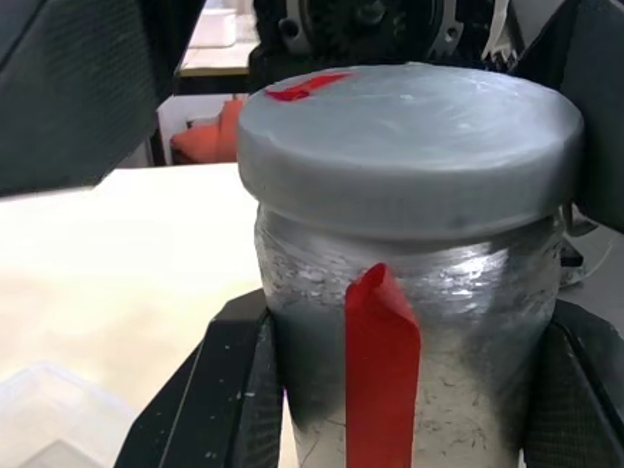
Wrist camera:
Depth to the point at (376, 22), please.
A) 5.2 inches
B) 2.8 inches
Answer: A) 5.2 inches
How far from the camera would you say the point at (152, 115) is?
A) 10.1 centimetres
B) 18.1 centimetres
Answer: A) 10.1 centimetres
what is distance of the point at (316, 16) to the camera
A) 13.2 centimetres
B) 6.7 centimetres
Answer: A) 13.2 centimetres
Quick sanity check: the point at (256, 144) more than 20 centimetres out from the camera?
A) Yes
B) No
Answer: B) No
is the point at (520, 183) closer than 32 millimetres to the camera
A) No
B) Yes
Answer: A) No
